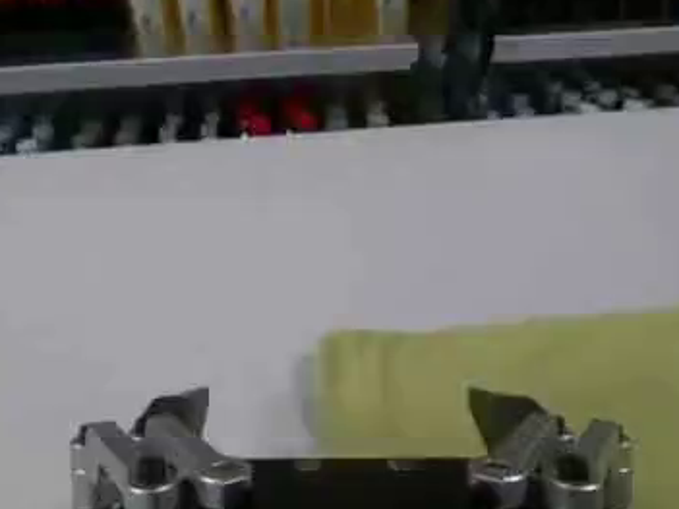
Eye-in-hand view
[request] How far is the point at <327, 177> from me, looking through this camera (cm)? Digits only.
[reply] 44.2
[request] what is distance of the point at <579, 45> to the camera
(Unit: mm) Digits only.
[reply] 1005
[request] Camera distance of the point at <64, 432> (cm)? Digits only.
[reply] 24.8
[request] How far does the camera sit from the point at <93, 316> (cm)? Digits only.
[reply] 31.0
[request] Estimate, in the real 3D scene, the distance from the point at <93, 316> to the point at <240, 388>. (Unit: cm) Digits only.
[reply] 9.3
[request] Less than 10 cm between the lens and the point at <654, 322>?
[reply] no
